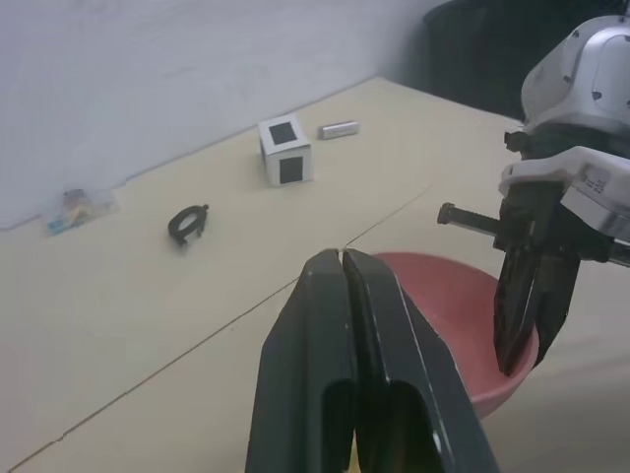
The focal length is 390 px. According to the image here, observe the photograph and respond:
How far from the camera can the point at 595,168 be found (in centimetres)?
16.7

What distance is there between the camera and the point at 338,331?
6.4cm

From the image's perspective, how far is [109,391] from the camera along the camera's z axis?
371 mm

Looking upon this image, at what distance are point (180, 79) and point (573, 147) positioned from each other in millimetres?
627

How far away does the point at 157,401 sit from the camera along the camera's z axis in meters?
0.361

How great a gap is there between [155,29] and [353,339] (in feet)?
2.251

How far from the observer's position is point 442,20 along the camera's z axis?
3.093 ft

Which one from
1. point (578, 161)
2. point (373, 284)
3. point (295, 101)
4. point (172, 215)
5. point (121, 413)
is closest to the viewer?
point (373, 284)

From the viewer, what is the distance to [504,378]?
7.96 inches

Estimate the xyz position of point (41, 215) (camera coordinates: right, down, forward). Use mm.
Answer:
(-428, -36, 604)

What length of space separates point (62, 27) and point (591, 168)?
64.3cm

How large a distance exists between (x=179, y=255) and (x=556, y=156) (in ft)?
1.436

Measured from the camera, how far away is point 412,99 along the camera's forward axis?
85.3 cm

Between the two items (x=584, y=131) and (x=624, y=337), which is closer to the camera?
(x=584, y=131)

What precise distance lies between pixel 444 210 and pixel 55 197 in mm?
605

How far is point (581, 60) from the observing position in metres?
0.204

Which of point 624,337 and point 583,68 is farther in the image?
point 624,337

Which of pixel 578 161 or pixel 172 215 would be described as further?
pixel 172 215

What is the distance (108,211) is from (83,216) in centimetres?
3.8

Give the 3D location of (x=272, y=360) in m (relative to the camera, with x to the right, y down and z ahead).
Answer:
(-0.007, 0.021, 0.065)

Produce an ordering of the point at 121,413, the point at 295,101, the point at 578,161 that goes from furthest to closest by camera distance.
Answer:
the point at 295,101
the point at 121,413
the point at 578,161

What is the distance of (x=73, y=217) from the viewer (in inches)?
23.28

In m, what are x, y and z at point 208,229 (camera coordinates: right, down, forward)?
(-0.148, -0.013, 0.547)
